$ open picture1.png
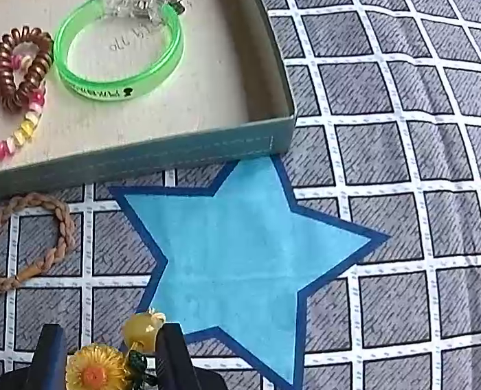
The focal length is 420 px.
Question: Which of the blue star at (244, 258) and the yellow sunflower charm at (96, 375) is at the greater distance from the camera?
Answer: the blue star

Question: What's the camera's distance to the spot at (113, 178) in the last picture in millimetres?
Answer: 207 millimeters

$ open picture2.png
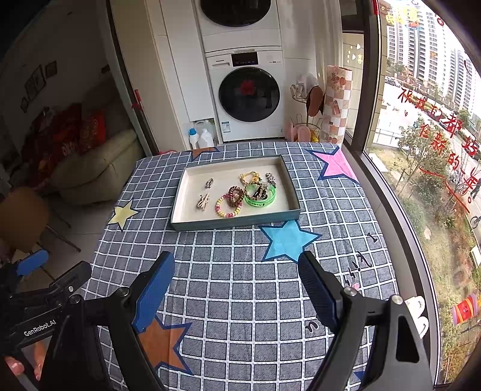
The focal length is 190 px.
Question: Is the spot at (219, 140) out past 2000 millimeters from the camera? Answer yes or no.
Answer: no

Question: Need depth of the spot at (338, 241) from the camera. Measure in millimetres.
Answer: 346 millimeters

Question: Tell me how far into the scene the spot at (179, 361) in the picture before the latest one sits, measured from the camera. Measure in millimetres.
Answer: 93 millimeters

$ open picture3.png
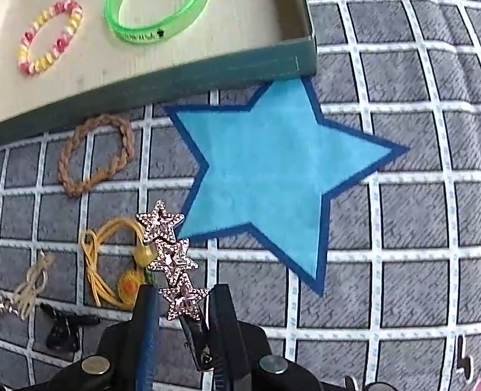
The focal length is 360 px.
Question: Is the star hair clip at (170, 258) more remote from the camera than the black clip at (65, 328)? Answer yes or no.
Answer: no

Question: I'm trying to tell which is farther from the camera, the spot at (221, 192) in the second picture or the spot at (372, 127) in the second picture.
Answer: the spot at (372, 127) in the second picture

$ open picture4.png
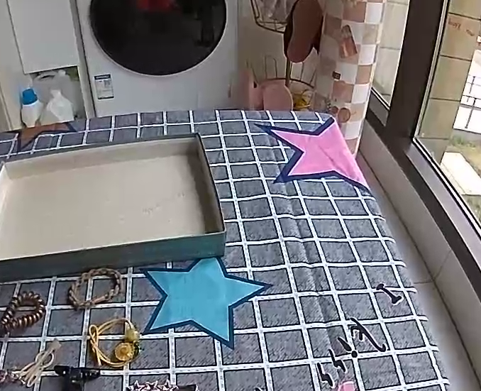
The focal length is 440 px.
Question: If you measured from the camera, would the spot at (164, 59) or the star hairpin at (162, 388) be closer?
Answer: the star hairpin at (162, 388)

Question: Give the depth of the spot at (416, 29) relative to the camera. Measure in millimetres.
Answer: 1216 millimeters

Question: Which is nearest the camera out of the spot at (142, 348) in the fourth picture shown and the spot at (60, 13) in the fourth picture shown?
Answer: the spot at (142, 348) in the fourth picture shown

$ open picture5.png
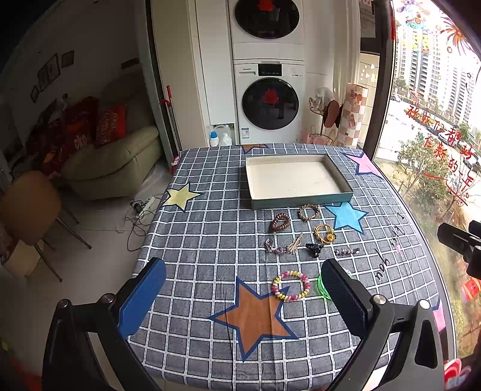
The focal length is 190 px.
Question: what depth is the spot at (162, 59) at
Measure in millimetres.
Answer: 898 millimeters

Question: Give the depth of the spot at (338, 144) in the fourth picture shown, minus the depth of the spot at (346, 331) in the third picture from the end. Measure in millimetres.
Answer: 512 millimeters

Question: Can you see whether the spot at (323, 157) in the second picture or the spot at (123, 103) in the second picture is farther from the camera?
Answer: the spot at (123, 103) in the second picture

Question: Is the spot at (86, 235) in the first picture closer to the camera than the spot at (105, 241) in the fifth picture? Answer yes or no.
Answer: yes

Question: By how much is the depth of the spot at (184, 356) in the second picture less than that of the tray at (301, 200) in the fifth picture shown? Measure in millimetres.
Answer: 216 millimeters

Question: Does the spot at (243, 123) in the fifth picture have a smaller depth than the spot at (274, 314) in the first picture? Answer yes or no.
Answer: no

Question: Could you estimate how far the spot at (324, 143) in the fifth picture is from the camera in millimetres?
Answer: 1419 millimeters

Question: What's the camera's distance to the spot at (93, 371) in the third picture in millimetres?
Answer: 67 millimeters

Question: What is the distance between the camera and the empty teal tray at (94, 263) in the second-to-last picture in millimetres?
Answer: 445 millimeters

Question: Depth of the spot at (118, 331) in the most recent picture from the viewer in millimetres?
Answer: 49 millimeters

